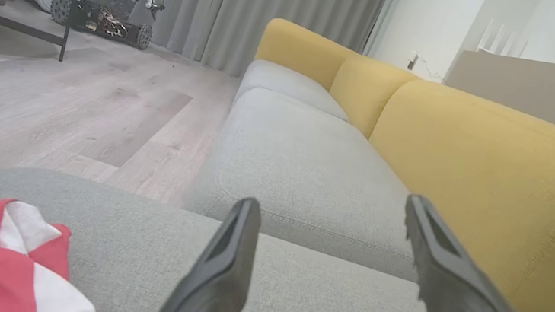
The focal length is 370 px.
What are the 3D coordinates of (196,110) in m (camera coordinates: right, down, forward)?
(-0.448, -0.252, 2.189)

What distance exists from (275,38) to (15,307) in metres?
2.823

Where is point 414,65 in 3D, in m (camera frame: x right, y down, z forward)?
(0.860, -0.575, 2.279)

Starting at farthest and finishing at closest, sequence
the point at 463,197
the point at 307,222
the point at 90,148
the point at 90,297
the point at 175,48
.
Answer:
the point at 175,48 > the point at 90,148 > the point at 463,197 > the point at 307,222 > the point at 90,297

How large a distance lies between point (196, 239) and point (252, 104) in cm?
88.6

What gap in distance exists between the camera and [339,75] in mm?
2671

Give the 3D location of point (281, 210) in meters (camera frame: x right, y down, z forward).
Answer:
(0.008, 0.093, 0.641)

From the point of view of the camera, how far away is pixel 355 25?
359.5cm

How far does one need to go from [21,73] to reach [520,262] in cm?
194.2

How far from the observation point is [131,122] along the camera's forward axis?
5.433 feet

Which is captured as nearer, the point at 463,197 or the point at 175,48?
the point at 463,197

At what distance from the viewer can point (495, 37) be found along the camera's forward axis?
5.619 ft

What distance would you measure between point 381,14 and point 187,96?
2078 mm

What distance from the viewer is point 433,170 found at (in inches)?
41.35

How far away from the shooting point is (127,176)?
1.247 meters

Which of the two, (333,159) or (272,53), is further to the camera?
(272,53)

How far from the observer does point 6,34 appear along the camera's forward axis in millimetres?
2115

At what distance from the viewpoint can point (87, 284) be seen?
304mm

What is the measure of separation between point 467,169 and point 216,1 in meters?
3.164

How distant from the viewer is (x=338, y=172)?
0.850m

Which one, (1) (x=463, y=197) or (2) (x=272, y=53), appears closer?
(1) (x=463, y=197)

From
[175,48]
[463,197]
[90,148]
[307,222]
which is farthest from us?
[175,48]

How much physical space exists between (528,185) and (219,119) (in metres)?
1.739
